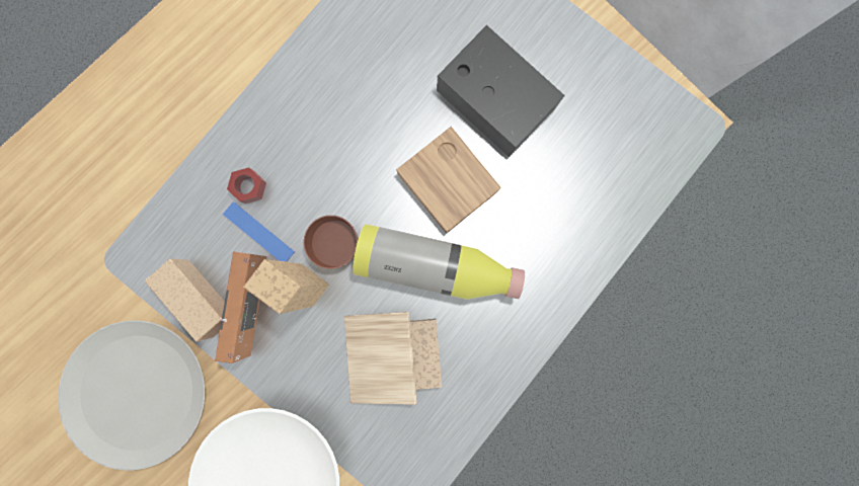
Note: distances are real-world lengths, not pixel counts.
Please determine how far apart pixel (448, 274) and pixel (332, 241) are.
approximately 13.4 cm
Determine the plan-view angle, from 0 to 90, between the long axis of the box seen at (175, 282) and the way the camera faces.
approximately 38°
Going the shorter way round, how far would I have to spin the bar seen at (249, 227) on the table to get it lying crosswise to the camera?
approximately 39°
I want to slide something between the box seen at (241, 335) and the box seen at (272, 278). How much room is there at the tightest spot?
approximately 2.4 cm
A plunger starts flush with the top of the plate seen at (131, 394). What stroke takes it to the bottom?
approximately 0.9 cm
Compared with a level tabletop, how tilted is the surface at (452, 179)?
approximately 0°
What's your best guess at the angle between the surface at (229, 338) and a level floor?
approximately 1°
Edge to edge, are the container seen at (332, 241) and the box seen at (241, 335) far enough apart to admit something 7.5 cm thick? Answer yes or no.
no
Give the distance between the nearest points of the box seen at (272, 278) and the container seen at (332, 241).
approximately 1.1 cm
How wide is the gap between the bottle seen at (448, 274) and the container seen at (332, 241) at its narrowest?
approximately 0.4 cm
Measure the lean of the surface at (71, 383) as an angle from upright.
approximately 61°
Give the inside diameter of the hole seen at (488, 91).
approximately 1.3 cm
